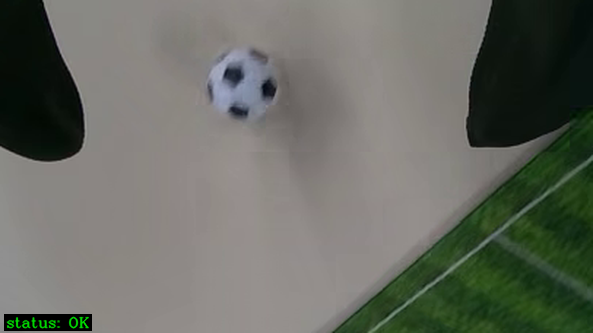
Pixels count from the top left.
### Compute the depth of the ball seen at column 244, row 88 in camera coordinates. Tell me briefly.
That's 176 millimetres.

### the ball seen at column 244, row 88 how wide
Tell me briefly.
It's about 22 millimetres across.

